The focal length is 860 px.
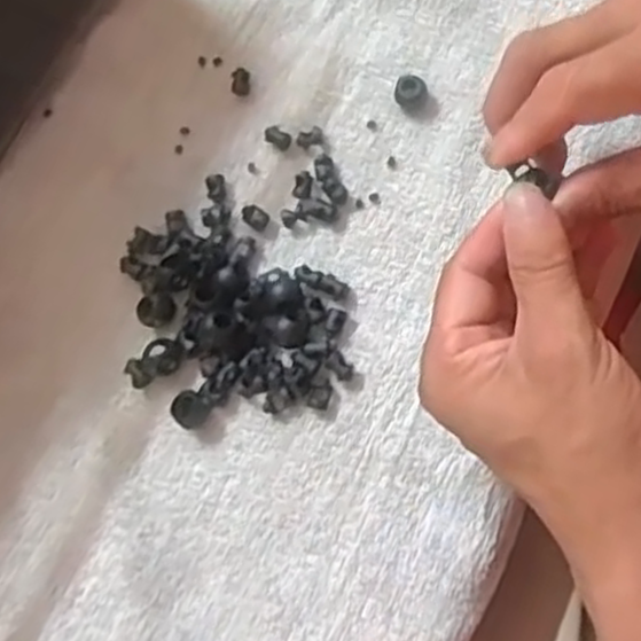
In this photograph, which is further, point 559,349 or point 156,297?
point 156,297

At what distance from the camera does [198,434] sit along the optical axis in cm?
39.1

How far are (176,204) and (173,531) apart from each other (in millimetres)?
138

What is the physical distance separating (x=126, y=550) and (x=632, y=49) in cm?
28.0

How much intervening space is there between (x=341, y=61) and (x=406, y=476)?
0.624 ft

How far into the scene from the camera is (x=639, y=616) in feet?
0.911

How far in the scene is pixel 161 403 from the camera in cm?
39.7

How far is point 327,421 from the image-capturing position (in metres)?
0.379

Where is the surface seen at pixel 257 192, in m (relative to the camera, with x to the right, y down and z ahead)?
(-0.028, -0.061, 0.405)

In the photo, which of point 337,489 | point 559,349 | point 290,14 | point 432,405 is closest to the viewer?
point 559,349

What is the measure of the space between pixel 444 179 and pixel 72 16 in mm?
195

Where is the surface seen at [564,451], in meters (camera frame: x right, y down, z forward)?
(0.078, 0.041, 0.280)

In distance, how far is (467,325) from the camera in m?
0.312

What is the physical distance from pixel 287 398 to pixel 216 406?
0.031 metres

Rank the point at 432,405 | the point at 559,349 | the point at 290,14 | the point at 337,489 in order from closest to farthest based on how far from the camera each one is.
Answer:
the point at 559,349 → the point at 432,405 → the point at 337,489 → the point at 290,14

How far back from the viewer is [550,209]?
0.974ft

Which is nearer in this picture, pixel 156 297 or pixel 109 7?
pixel 156 297

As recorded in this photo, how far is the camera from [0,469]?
1.349ft

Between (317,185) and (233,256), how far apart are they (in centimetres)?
4.8

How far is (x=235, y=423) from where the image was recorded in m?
0.389

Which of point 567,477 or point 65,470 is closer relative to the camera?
point 567,477

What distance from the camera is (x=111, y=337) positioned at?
0.406 m

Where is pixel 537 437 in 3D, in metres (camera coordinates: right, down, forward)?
(0.071, 0.037, 0.284)
